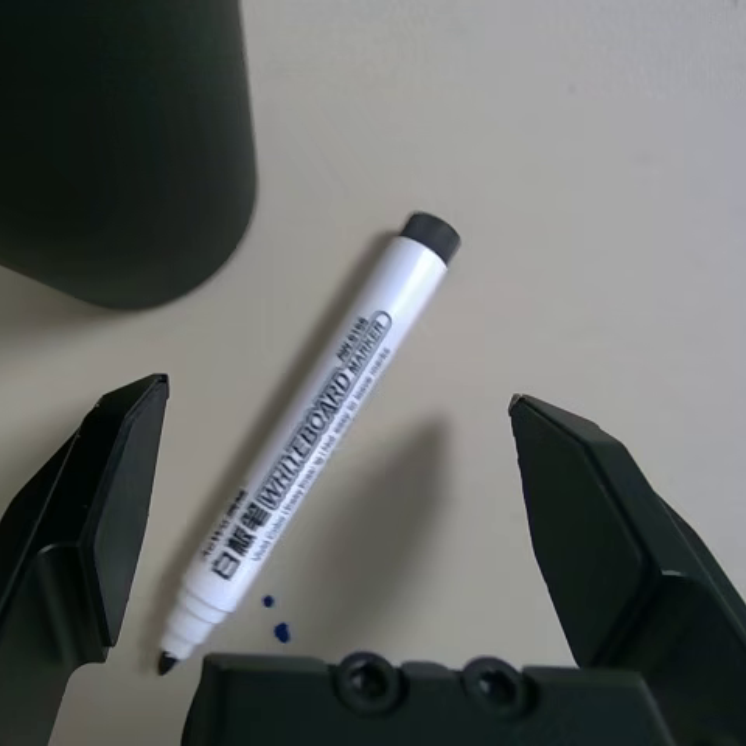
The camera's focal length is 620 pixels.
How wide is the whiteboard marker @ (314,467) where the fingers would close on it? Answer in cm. The span of the whiteboard marker @ (314,467) from edge to edge is 1.4 centimeters.
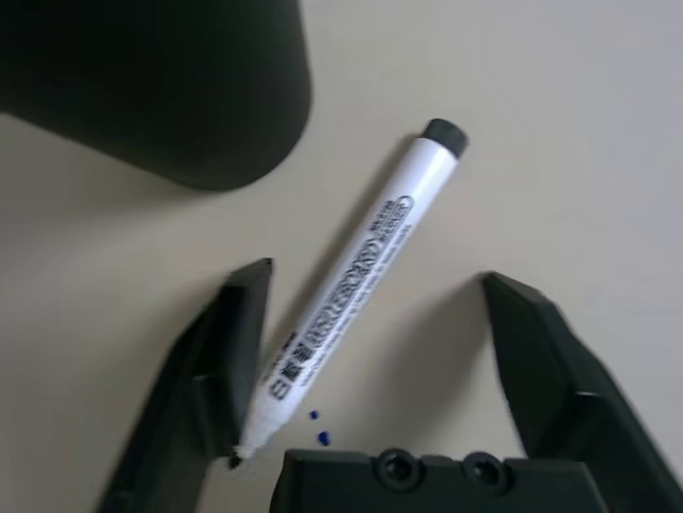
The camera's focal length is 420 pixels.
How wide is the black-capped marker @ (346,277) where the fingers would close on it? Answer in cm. The span of the black-capped marker @ (346,277) from edge to edge is 1.4 centimeters.
